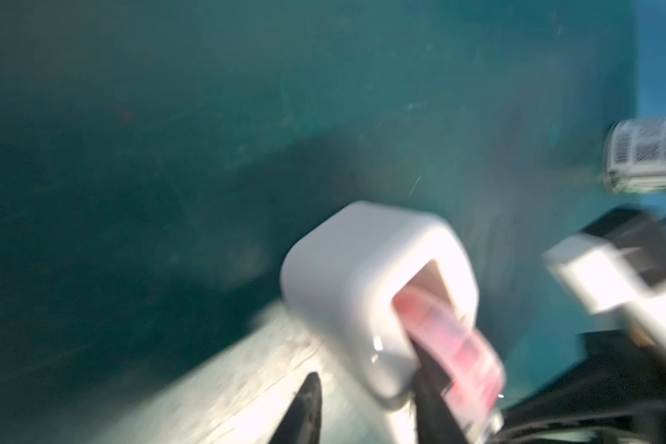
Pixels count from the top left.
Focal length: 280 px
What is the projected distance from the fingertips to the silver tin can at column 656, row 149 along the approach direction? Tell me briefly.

20.0 cm forward.

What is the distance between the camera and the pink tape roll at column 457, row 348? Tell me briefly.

Close to 9.6 cm.

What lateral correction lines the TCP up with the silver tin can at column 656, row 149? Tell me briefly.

Should be 27.6 cm right.

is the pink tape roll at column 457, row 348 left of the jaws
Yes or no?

no

